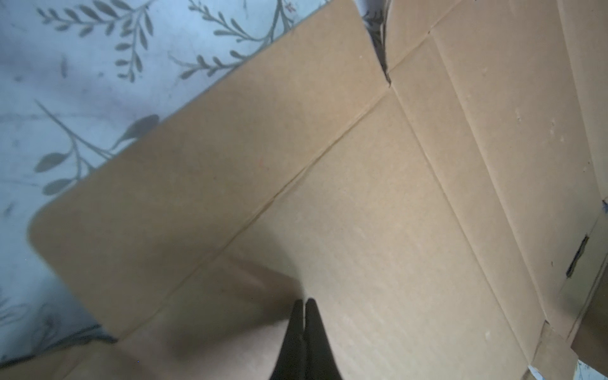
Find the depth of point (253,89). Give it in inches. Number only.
3.6

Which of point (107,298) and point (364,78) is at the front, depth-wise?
point (107,298)

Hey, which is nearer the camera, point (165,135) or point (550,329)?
point (165,135)

